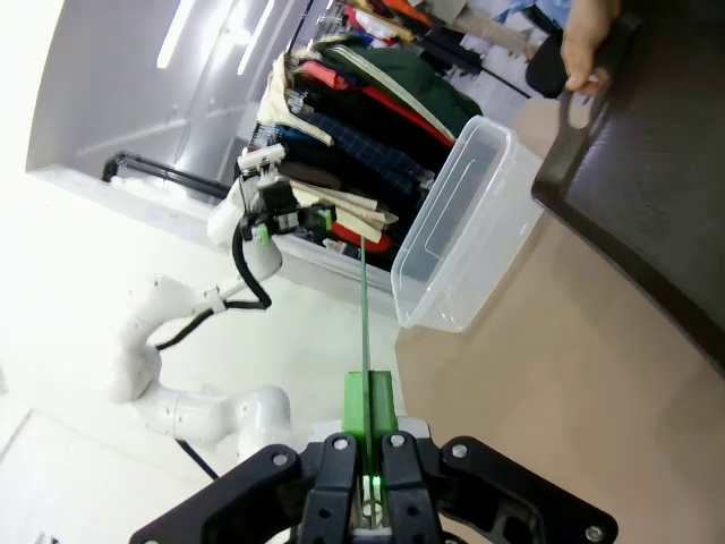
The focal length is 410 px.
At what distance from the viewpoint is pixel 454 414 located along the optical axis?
0.560 m

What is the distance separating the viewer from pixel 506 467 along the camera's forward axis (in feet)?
0.305

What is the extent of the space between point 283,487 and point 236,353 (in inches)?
79.15

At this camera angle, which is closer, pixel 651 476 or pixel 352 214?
pixel 651 476

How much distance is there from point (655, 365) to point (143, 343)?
86.1 cm

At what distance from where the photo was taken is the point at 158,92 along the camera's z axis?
277.4cm

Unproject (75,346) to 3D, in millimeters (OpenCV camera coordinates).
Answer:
(-1706, 385, 1977)

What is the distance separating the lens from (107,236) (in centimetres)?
169.2

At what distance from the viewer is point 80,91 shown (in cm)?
171.4

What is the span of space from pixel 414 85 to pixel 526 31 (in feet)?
7.248

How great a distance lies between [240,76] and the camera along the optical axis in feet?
16.152

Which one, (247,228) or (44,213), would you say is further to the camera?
(44,213)

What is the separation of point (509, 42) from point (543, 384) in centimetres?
298.3

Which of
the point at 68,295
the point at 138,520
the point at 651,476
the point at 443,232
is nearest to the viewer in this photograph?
the point at 651,476

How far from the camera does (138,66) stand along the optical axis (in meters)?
2.235

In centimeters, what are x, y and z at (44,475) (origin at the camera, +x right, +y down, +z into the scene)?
(-216.8, 132.1, 192.8)

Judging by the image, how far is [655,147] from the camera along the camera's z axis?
299 millimetres
